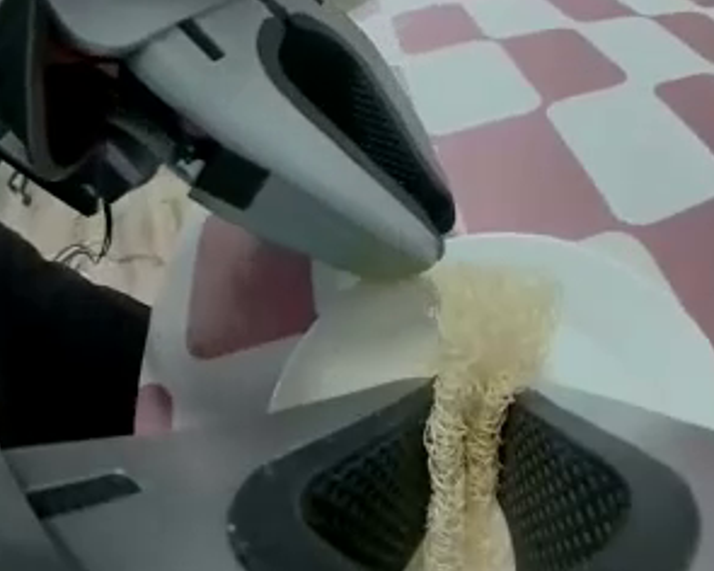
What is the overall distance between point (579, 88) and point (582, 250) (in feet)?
0.384

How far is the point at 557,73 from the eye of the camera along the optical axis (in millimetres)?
169

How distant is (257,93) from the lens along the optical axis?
8.2 centimetres

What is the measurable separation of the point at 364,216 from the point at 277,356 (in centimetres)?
8.3

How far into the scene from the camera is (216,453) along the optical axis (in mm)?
147

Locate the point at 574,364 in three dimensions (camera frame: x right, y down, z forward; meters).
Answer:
(0.071, 0.030, 0.110)

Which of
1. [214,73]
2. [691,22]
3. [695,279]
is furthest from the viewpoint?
[691,22]

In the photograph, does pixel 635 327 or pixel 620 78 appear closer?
pixel 635 327

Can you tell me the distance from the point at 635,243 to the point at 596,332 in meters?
0.045

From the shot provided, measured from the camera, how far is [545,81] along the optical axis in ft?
0.556

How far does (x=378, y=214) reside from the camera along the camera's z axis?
98 millimetres

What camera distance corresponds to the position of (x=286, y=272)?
0.173 metres

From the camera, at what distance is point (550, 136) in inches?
5.98

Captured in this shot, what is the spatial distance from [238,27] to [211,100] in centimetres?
2.9

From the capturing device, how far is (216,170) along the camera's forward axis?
8.5cm

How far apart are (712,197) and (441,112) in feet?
0.499

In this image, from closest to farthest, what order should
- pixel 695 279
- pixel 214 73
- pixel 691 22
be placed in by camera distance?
pixel 214 73
pixel 695 279
pixel 691 22

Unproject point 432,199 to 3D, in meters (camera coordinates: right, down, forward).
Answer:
(0.028, -0.032, 0.133)

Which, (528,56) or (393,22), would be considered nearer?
(528,56)

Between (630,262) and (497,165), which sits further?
(497,165)

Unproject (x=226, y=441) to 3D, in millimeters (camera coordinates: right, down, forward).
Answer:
(-52, 61, 148)

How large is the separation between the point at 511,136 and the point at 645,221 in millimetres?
81

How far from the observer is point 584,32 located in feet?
0.587
